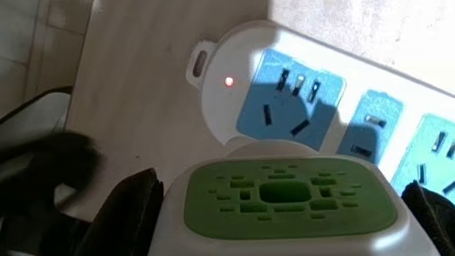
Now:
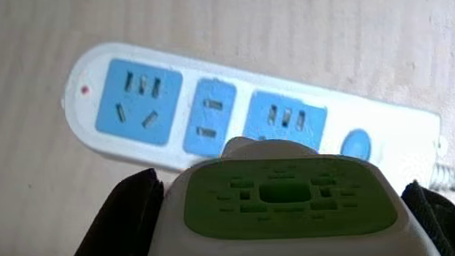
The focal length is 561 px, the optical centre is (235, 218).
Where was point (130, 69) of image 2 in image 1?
[286, 65]
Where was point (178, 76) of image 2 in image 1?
[341, 82]
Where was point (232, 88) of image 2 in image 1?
[400, 106]
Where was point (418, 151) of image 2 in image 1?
out of view
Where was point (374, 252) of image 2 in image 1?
on the gripper
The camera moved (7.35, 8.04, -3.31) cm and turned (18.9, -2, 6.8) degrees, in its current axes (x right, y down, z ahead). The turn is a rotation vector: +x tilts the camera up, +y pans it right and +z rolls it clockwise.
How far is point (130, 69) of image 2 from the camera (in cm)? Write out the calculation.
Same point in image 1: (286, 65)
Lens distortion: small
Without the rotation = (286, 65) rotated by (-18.9, 2, -6.8) degrees = (297, 247)
Shift in y = 247 - 69 = 178 px
Pixels from centre = 247 - 218 = 29 px
Depth = (focal length × move down - pixels from centre × move ahead) / shift = (561 × 8.04 - 29 × (-3.31)) / 178 = (4510.44 - (-95.99)) / 178 = 4606.43 / 178 = 25.9 cm
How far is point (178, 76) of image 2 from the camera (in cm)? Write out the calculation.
Same point in image 1: (341, 82)
Lens distortion: small
Without the rotation = (341, 82) rotated by (-18.9, 2, -6.8) degrees = (353, 257)
Shift in y = 257 - 76 = 181 px
Pixels from centre = 257 - 218 = 39 px
Depth = (focal length × move down - pixels from centre × move ahead) / shift = (561 × 8.04 - 39 × (-3.31)) / 181 = (4510.44 - (-129.09)) / 181 = 4639.53 / 181 = 25.6 cm
